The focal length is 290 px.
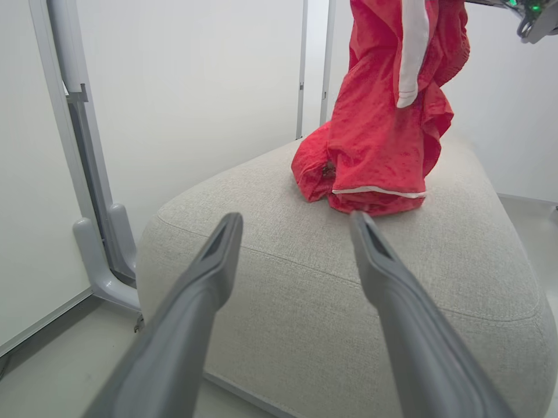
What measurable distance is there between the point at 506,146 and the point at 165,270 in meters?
1.316

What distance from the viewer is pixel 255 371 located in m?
0.384

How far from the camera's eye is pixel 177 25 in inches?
27.58

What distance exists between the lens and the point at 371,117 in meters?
0.318

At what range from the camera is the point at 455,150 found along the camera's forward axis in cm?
70.9

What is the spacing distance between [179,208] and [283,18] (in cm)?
102.2

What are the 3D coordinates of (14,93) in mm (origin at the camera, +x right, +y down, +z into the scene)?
(-428, -187, 470)

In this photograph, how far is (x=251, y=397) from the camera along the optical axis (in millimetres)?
431

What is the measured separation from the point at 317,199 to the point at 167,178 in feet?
1.800

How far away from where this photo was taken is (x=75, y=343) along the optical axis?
0.632m

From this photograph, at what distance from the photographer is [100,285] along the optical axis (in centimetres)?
67.8

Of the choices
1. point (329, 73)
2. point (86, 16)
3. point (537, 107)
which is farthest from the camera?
point (329, 73)

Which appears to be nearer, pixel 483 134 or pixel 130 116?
pixel 130 116

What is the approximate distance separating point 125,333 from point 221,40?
0.818 m

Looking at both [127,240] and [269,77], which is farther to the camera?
[269,77]

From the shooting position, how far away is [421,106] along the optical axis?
303mm

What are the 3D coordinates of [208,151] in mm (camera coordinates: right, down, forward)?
(-222, -187, 930)

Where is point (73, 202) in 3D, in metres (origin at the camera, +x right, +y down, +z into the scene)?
(-0.414, -0.014, 0.600)

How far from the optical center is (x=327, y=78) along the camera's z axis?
129.8cm

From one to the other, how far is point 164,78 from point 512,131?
1259 millimetres

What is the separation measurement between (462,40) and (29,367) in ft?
2.931

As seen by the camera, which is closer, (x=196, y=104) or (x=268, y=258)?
(x=268, y=258)

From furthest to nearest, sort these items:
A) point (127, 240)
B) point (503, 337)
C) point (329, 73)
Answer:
point (329, 73)
point (127, 240)
point (503, 337)
